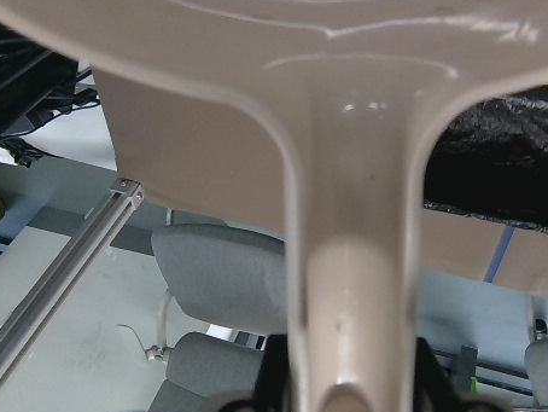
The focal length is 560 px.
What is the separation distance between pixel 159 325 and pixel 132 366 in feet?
0.884

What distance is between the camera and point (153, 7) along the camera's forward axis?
0.151 meters

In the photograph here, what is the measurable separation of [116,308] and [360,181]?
6.312 feet

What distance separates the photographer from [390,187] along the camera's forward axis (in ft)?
0.424

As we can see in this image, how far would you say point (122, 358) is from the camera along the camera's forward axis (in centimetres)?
181.5

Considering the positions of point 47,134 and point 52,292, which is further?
point 47,134

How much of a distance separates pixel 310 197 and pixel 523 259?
1.703 ft

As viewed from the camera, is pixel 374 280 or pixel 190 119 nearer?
pixel 374 280

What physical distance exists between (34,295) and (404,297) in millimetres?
547

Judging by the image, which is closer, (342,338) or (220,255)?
(342,338)

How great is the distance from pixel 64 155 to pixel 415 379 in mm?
819

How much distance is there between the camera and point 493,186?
45.6 centimetres

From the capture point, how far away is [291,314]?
0.135 meters

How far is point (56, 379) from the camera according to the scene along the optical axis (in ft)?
5.800

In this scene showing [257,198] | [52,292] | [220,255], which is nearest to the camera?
[52,292]

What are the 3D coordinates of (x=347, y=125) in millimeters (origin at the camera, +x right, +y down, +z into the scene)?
(18, -19, 134)

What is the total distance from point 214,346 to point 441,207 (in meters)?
1.320

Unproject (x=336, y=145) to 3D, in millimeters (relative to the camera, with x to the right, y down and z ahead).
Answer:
(15, -14, 133)

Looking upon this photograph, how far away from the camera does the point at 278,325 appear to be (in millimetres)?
1504

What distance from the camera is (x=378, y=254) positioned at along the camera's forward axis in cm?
12.8

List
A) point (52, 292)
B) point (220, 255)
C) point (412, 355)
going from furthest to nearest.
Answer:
point (220, 255) > point (52, 292) > point (412, 355)

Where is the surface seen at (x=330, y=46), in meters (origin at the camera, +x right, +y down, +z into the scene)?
(0.015, -0.042, 0.147)

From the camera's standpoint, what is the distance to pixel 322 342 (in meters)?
0.130
